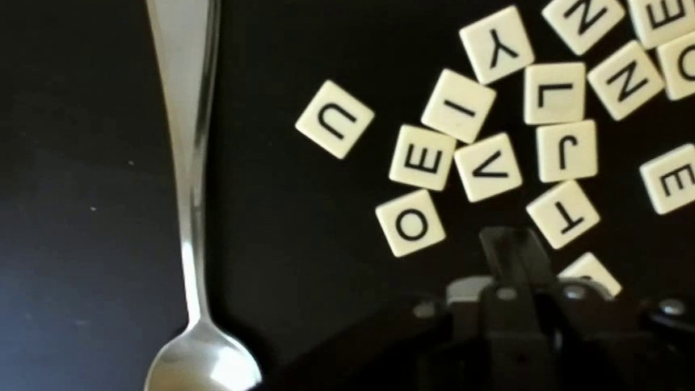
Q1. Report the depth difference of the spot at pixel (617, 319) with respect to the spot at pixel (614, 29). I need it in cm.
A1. -7.1

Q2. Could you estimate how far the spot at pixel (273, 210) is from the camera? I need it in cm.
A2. 20.3

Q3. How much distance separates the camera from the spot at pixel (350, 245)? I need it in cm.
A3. 20.5

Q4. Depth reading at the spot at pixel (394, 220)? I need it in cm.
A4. 20.1

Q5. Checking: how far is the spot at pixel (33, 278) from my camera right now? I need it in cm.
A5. 21.5

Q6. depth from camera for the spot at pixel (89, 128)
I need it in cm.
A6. 19.9

